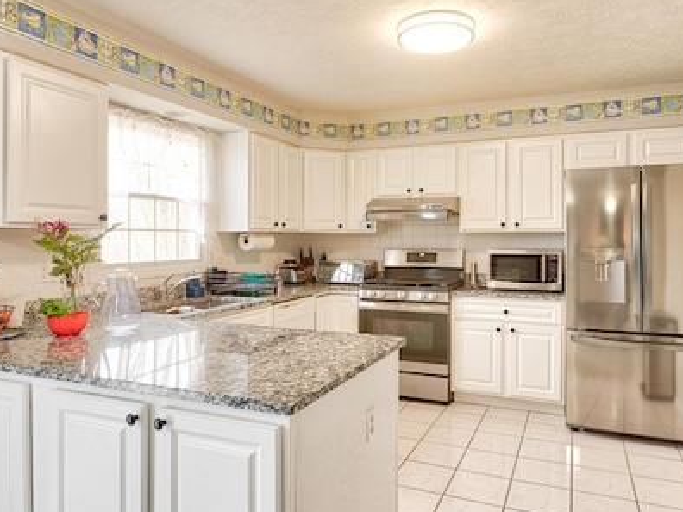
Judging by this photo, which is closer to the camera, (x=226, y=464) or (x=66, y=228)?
(x=226, y=464)

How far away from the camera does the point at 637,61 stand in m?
3.02

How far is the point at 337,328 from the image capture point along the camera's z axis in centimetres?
423

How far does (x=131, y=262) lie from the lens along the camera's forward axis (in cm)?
334

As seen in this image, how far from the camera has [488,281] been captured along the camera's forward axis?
4.01 m

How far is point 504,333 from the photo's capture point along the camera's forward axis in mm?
3746

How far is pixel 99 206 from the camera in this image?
2.66 m

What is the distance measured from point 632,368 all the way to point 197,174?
131 inches

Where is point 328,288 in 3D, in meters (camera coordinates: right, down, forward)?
(-0.10, 0.28, 4.33)

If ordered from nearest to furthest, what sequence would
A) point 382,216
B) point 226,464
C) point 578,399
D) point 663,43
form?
point 226,464
point 663,43
point 578,399
point 382,216

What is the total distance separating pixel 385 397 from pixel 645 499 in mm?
1628

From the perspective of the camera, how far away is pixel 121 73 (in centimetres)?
273

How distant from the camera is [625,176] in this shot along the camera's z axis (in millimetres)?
3120

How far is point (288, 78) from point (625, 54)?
87.1 inches

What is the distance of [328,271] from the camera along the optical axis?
15.2 feet

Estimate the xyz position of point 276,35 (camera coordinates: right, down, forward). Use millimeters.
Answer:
(-355, -1237, 2779)

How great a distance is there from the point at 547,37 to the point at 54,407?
9.47 feet

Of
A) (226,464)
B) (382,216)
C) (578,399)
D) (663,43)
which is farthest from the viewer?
(382,216)

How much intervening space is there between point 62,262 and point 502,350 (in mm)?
2942

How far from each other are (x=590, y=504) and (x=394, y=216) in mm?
2523

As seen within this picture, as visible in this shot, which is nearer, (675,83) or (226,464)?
(226,464)

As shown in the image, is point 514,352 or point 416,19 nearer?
point 416,19

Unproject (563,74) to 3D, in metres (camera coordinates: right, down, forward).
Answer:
(1.54, -1.25, 3.32)
